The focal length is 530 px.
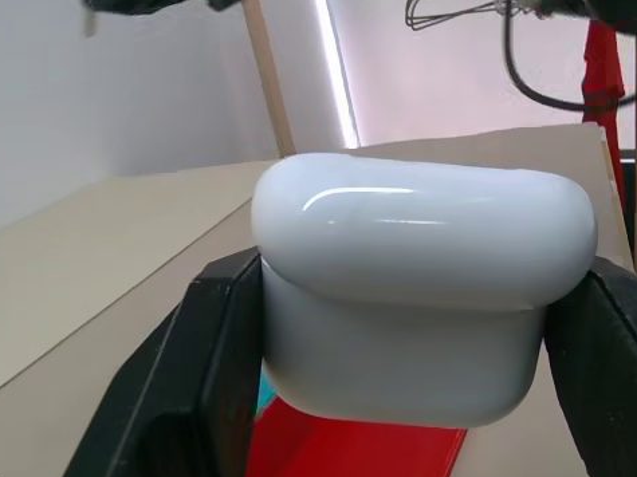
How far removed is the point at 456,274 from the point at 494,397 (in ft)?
0.09

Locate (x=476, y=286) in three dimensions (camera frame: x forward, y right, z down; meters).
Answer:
(0.075, 0.023, 0.007)

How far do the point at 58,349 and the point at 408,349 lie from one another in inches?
15.97

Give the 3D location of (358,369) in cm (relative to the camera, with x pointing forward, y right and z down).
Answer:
(8.7, 0.7, 2.2)

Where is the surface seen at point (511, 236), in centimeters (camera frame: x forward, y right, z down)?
(7.2, 2.7, 0.0)

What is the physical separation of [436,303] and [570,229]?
0.02m

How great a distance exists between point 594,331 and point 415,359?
0.091 ft

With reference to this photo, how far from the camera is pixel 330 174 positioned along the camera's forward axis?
7.7 centimetres

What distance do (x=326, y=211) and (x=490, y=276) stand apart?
2.5cm

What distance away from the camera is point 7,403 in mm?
362

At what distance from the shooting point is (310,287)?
3.15 inches

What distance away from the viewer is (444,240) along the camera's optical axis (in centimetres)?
7.3

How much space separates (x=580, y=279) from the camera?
0.253ft

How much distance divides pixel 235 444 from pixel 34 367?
39.1cm

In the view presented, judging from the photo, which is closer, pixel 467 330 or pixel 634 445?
pixel 634 445

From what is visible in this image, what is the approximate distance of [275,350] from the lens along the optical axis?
0.09m

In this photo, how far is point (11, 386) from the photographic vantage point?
383 millimetres

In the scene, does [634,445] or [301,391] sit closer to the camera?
[634,445]

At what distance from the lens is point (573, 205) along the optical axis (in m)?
0.07

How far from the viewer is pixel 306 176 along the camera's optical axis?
7.7cm
